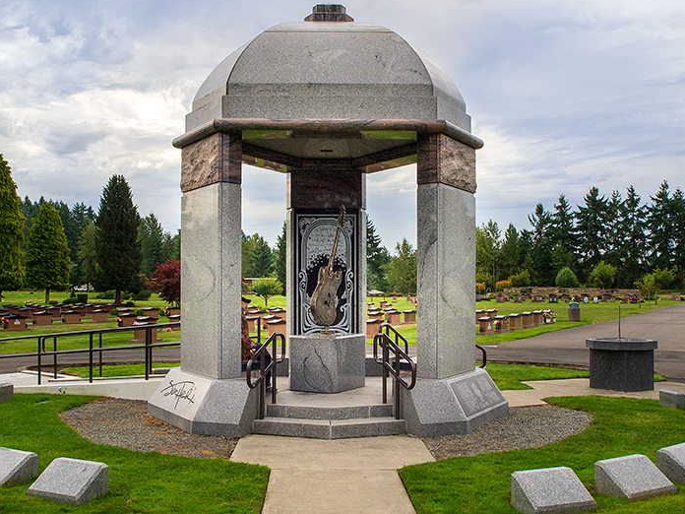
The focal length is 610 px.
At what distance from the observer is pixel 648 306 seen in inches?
1836

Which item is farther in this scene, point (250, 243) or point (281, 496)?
point (250, 243)

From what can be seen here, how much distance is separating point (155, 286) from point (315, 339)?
1147 inches

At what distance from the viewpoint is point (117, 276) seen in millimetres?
39846

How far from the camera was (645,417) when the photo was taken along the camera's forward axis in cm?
869

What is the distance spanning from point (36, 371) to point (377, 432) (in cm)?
967

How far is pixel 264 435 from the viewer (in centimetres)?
744

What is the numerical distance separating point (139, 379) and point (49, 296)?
47203mm

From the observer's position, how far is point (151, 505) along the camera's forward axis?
4.99 meters

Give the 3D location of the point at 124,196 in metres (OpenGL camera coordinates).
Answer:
(-14.47, 4.03, -39.93)

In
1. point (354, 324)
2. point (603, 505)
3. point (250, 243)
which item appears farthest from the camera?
point (250, 243)

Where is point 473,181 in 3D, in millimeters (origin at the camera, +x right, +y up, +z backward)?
(1913, 1108, -9018)

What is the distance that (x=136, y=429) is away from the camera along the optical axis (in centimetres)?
776

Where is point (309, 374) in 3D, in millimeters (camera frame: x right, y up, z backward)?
(-487, -1701, -8950)

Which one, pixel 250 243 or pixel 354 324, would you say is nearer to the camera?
pixel 354 324

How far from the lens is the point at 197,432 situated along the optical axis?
7.47m

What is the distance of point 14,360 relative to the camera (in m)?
16.7

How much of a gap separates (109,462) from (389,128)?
5.07m

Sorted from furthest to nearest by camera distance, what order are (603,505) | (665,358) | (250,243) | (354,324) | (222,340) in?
1. (250,243)
2. (665,358)
3. (354,324)
4. (222,340)
5. (603,505)

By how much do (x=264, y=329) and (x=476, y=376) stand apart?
51.1 ft

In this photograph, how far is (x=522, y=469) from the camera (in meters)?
6.12

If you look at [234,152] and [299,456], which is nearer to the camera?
[299,456]

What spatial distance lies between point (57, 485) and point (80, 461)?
253 millimetres
